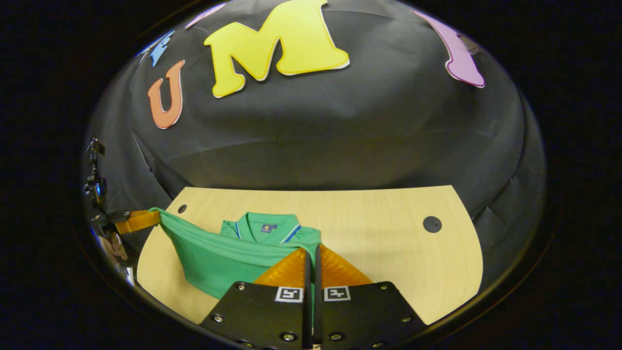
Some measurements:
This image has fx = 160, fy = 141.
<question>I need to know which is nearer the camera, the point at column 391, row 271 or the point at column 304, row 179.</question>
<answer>Should be the point at column 391, row 271.</answer>
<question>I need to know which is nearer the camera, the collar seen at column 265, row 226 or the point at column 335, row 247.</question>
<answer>Should be the point at column 335, row 247.</answer>
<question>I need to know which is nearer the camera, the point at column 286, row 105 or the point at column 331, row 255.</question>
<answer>Should be the point at column 331, row 255.</answer>
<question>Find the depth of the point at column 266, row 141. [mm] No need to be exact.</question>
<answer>The depth is 378 millimeters.</answer>
